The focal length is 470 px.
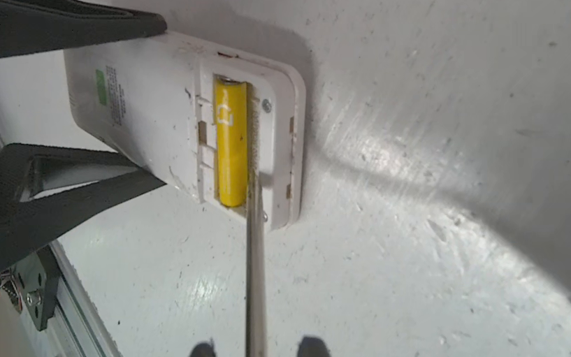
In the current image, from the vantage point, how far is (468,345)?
13.1cm

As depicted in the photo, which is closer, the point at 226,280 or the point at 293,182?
the point at 293,182

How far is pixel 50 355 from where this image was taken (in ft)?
1.264

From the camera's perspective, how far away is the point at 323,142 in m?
0.147

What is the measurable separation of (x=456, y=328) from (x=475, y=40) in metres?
0.069

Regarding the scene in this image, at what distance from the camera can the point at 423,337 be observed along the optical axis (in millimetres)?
140

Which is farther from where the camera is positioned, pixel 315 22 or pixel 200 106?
pixel 200 106

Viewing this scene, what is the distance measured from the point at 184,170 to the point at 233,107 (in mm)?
39

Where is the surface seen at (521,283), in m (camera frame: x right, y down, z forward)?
(0.053, 0.021, 0.118)

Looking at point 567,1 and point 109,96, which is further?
point 109,96

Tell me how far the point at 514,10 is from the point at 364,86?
41 millimetres

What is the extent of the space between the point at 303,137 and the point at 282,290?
0.055m

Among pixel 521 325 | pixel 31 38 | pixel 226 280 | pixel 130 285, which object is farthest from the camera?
pixel 130 285

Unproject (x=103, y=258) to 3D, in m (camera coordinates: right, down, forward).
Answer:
(-0.112, 0.045, 0.284)

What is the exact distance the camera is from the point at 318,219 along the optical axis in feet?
0.511

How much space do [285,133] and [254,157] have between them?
0.013 metres

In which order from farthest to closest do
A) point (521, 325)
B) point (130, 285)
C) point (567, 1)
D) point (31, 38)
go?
point (130, 285)
point (31, 38)
point (521, 325)
point (567, 1)

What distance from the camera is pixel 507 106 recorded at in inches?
4.31

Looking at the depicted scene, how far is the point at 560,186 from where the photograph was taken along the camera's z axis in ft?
0.351

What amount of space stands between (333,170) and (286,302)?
5.4 centimetres

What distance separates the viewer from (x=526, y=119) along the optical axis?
10.8 cm

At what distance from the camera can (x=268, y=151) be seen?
5.77 inches

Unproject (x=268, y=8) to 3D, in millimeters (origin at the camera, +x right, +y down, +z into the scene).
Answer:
(-5, -53, 149)
